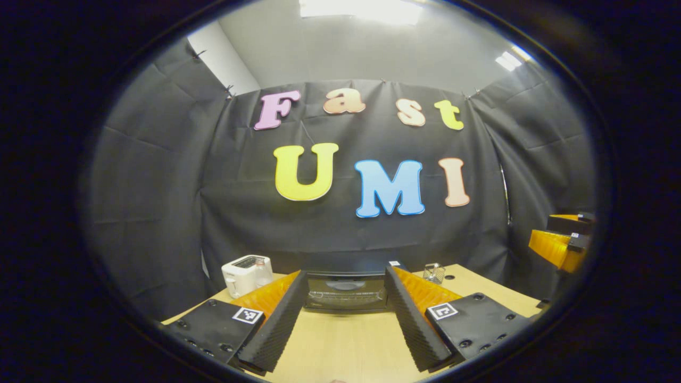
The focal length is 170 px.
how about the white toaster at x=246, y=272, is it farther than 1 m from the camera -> No.
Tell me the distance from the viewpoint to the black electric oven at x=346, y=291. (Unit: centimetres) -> 46.9 cm.
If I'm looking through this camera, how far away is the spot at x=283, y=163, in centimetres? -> 88.2 cm.
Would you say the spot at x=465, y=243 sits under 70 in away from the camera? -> Yes.
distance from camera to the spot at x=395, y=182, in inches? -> 34.1 in.
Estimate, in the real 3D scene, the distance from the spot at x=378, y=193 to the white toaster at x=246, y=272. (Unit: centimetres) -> 73.1 cm.
